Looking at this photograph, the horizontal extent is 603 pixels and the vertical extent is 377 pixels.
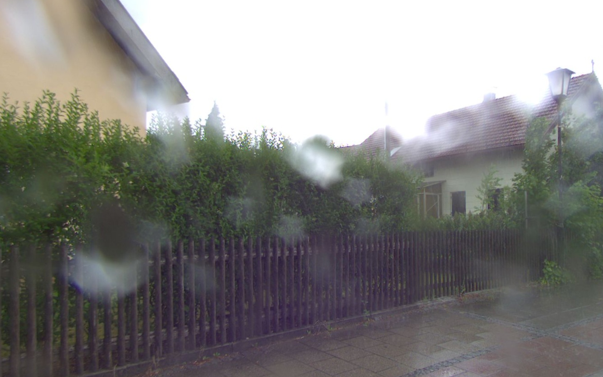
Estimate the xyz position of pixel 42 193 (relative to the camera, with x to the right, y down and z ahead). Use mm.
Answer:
(-2081, 42, 3707)

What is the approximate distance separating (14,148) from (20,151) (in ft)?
0.25

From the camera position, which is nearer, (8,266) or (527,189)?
(8,266)

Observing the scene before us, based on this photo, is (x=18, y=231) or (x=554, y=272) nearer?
(x=18, y=231)

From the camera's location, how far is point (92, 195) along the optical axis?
3971mm

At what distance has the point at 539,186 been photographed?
31.8ft

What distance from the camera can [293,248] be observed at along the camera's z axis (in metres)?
4.86

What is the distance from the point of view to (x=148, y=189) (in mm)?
4314

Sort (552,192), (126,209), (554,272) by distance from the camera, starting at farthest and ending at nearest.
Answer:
(552,192), (554,272), (126,209)

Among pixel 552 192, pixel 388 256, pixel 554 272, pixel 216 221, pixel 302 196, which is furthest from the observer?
pixel 552 192

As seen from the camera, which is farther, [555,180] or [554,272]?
[555,180]

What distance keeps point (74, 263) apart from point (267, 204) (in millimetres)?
2051

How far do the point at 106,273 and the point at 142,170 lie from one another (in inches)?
37.8

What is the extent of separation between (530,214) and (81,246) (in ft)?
28.9

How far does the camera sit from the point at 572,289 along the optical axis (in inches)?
355

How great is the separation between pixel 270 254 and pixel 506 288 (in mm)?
4977

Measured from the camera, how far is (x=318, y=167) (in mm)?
5412

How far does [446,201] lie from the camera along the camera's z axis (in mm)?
20919

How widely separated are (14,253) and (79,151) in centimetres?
92

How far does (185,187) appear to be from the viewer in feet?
14.5

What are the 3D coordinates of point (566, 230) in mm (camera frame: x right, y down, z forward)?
(5385, 825, 8898)

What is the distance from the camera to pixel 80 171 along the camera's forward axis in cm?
372

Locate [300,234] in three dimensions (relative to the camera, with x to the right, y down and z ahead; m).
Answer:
(-0.01, 0.51, 5.15)
